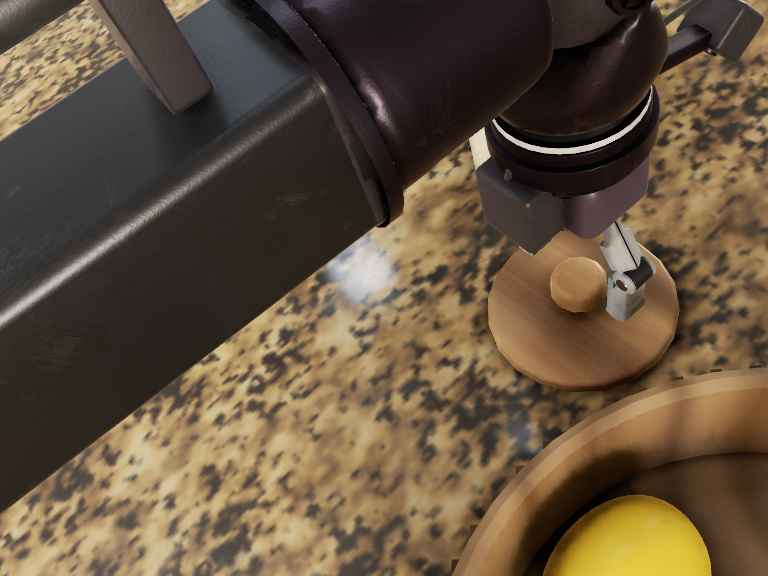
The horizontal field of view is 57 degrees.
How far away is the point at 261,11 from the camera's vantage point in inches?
7.36

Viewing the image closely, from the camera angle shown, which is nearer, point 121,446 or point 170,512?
point 170,512

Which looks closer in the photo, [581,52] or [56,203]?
[56,203]

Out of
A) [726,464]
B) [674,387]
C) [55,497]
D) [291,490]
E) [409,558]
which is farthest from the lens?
[55,497]

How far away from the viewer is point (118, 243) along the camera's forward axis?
0.162 m

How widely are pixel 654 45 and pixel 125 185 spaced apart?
0.564 ft

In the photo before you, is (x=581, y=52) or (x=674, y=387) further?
(x=674, y=387)

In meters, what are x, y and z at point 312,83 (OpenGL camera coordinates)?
(-0.017, 0.049, -0.170)

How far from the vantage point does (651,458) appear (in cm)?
33.6

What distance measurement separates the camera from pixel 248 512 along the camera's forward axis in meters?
0.401

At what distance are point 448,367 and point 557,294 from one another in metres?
0.077

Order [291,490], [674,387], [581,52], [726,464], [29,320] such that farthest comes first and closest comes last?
[291,490] → [726,464] → [674,387] → [581,52] → [29,320]

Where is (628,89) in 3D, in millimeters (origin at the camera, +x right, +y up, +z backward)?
(82, 67, -239)

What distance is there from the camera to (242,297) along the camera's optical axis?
0.645 feet

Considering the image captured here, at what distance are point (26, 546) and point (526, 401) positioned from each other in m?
0.310

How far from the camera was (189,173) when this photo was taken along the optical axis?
6.44 inches

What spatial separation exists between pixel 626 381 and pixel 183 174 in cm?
29.4

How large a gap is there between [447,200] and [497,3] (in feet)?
0.994

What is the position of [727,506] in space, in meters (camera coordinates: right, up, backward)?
(0.160, -0.102, -0.330)

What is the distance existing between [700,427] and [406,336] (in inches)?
7.02

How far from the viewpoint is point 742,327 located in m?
0.387

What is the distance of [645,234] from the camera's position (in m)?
0.433

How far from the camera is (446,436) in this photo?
15.59 inches
